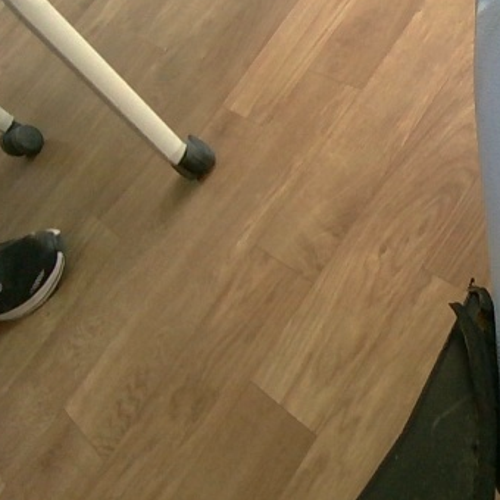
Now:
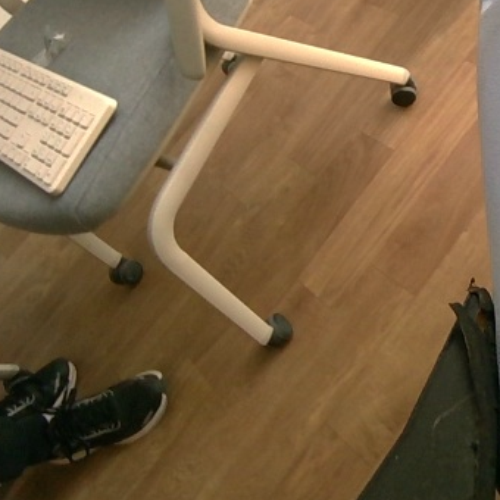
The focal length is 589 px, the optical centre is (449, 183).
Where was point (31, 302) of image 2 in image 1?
hidden
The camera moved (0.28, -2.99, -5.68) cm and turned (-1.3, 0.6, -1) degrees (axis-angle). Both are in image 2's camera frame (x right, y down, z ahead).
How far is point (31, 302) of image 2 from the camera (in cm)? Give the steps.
In image 1: hidden, so can't triangulate
Depth by eye ≈ 123.6 cm
